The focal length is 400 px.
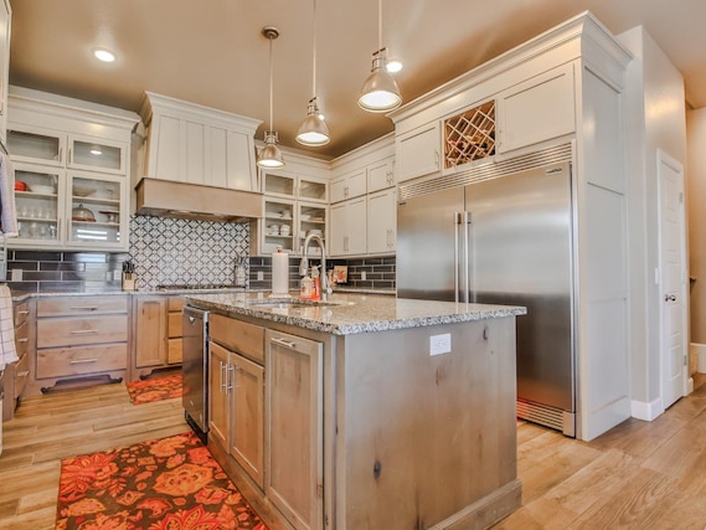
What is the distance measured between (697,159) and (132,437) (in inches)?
227

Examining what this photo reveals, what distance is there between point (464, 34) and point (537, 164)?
1.13 metres

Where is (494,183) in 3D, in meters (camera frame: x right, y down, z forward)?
(1.04, -0.61, 2.99)

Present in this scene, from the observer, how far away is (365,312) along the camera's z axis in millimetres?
1648

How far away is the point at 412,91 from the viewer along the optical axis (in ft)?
12.9

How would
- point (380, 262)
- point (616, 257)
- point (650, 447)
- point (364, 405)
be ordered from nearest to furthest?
point (364, 405)
point (650, 447)
point (616, 257)
point (380, 262)

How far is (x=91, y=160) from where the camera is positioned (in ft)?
12.5

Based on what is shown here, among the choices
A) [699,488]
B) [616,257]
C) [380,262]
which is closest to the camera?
[699,488]

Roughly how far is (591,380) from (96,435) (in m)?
3.17

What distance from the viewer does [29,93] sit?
361cm

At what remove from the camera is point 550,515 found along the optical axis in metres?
1.74

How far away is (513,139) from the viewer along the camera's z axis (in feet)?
9.60

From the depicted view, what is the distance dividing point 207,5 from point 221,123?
178 cm

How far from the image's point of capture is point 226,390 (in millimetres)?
1942

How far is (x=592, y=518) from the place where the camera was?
1.74 metres

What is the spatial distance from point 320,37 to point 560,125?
1.80 metres

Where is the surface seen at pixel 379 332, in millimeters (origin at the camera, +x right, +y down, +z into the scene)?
(85, 223, 1329)

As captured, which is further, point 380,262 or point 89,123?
point 380,262

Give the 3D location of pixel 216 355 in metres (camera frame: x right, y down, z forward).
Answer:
(-0.73, 0.48, 2.09)

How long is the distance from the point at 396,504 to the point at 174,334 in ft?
10.5

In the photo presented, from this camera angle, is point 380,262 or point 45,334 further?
point 380,262

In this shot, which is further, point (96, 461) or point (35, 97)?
point (35, 97)

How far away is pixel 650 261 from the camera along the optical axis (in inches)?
118
